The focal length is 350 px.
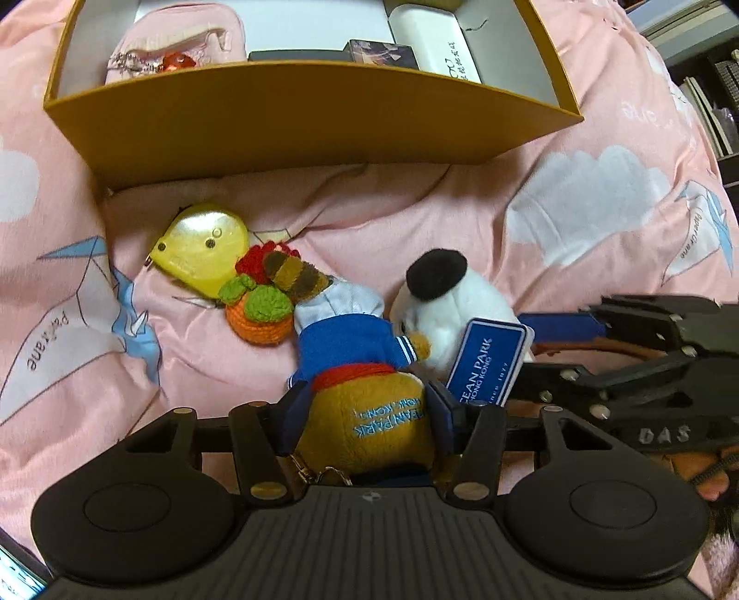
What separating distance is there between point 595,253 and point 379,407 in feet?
0.71

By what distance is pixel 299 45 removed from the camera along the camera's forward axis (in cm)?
20.6

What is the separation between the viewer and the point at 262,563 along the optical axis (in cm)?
4.2

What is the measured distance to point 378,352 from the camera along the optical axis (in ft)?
0.48

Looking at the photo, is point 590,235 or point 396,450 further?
point 590,235

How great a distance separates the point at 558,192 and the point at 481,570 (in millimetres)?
272

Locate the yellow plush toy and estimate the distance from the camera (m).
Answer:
[370,425], 0.115 m

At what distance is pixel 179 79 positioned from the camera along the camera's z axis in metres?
0.09

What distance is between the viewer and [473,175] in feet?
0.88

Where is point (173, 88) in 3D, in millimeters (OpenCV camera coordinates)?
(-74, -83, 94)

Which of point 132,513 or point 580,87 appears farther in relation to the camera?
point 580,87

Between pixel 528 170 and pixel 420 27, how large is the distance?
0.16 m

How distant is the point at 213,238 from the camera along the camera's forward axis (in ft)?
0.59

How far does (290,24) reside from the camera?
20.3 cm

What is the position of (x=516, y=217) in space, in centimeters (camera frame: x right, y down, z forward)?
(11.5, -7.2, 24.9)

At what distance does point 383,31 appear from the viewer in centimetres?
23.5

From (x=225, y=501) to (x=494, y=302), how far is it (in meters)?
0.16

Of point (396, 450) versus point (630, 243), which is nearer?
point (396, 450)
